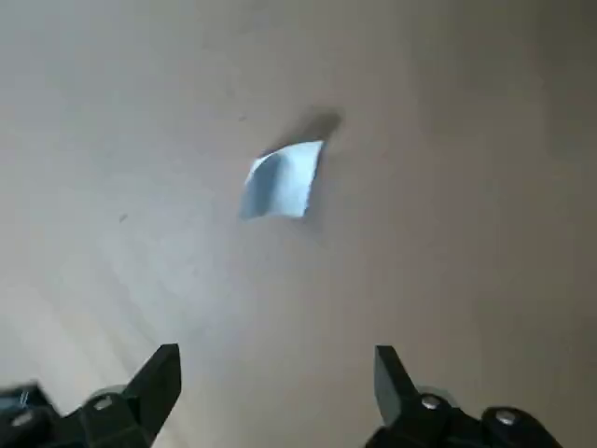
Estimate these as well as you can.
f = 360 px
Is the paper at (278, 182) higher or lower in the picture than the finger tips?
The paper at (278, 182) is higher in the picture.
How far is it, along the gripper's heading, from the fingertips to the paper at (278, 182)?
13.7 cm from the fingertips.
